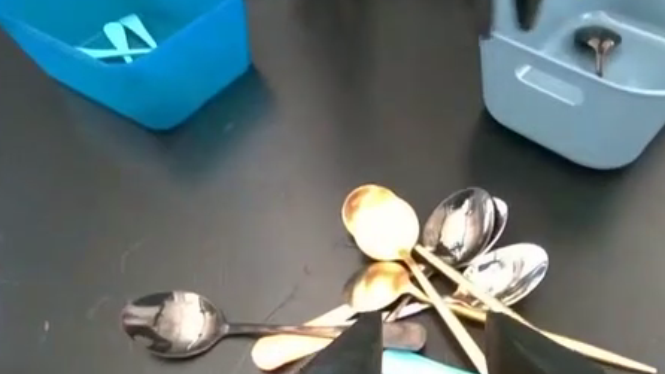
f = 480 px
If the image is revealed gradually from the bottom up, which of the silver spoon at pixel (x=172, y=318) or the gold spoon at pixel (x=380, y=222) appears last?
Answer:
the gold spoon
Pick the item nearer the photo's right edge: the silver spoon at pixel (x=172, y=318) or the gold spoon at pixel (x=380, y=222)?
Answer:
the gold spoon
If the gripper moves left in the camera's view, relative to the silver spoon at pixel (x=172, y=318) is it heading away from it or toward it?
Answer:
toward it
